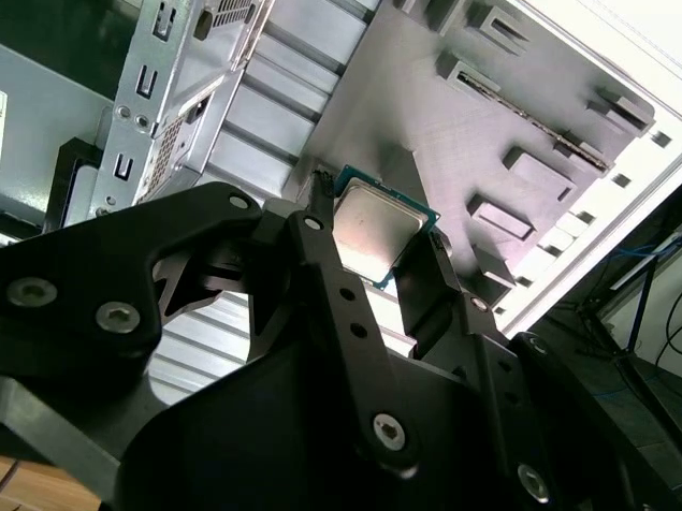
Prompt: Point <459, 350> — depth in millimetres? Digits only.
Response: 106

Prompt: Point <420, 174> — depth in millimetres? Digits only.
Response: 344

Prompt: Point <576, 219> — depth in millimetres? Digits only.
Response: 370

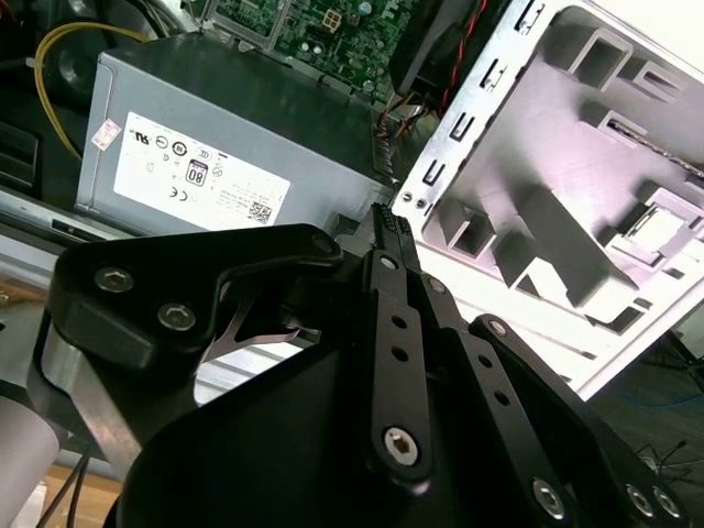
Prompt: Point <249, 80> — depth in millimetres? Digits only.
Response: 242

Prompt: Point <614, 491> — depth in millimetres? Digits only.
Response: 75

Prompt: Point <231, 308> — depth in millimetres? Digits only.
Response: 99

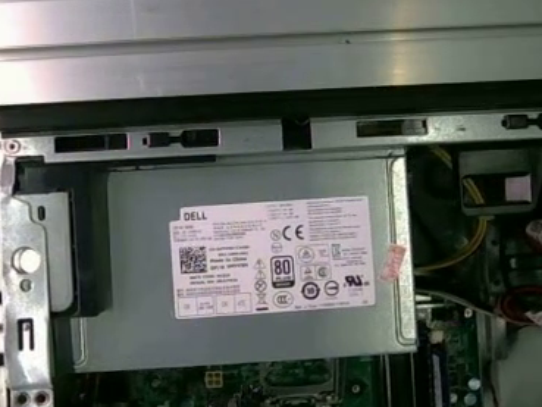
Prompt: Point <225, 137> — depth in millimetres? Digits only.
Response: 214

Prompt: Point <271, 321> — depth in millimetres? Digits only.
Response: 225

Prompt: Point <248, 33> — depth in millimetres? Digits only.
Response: 386

